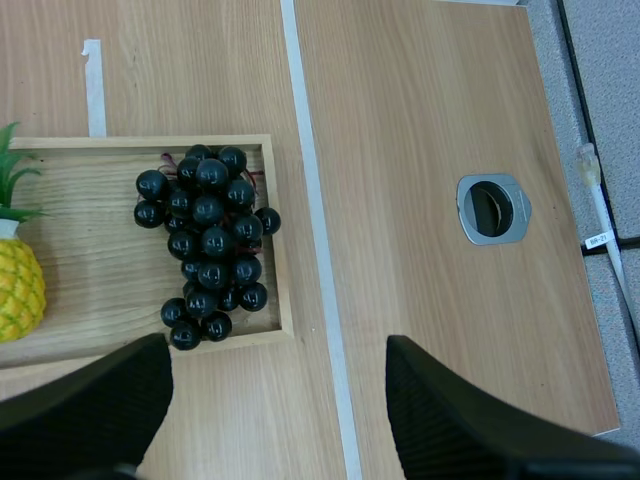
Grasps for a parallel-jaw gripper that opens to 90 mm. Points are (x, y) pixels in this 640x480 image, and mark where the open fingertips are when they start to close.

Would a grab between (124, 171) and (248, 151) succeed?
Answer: No

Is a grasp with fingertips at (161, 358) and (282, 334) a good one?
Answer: No

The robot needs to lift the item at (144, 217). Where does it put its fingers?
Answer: [[163, 280], [272, 216]]

